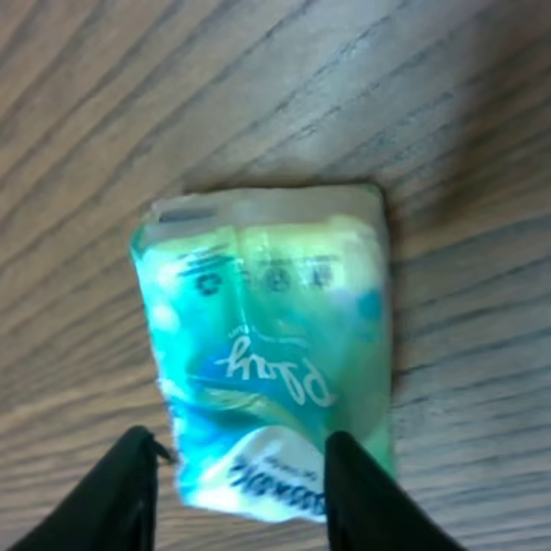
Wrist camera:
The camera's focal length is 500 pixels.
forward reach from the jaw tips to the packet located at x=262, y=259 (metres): 0.018
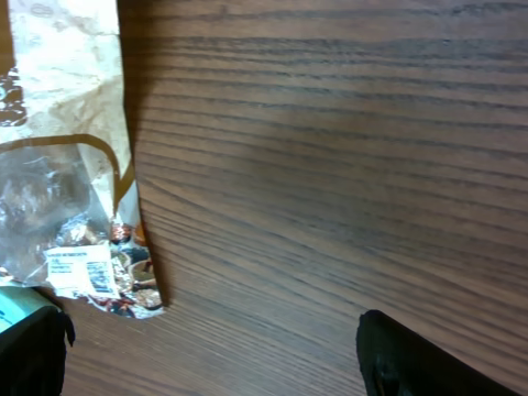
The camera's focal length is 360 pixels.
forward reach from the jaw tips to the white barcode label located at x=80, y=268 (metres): 0.122
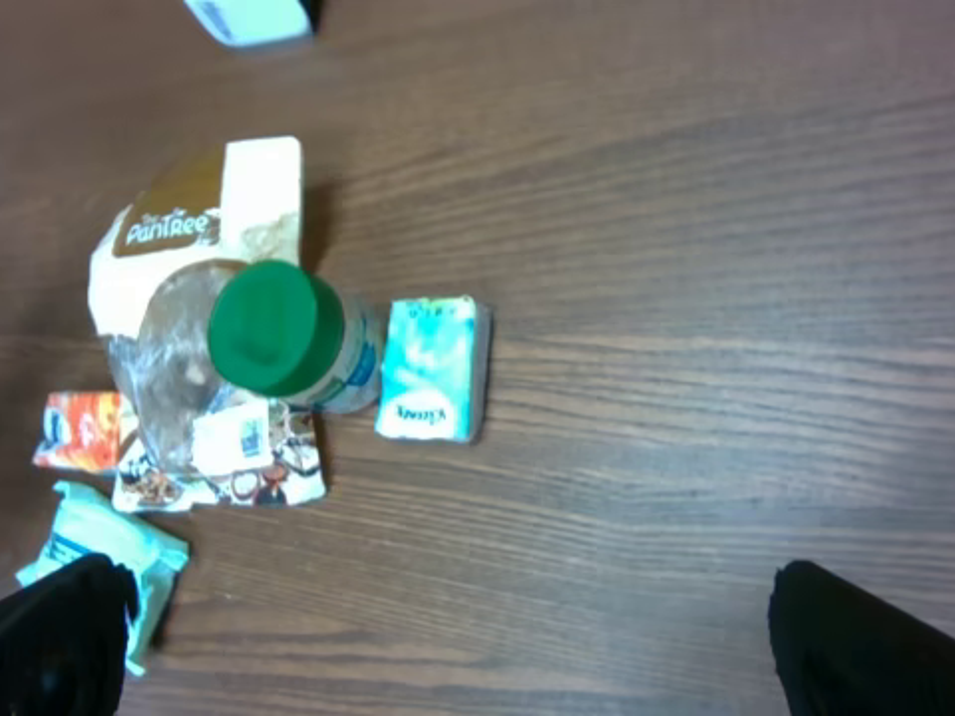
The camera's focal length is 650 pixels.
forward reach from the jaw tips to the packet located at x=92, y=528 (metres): 0.247
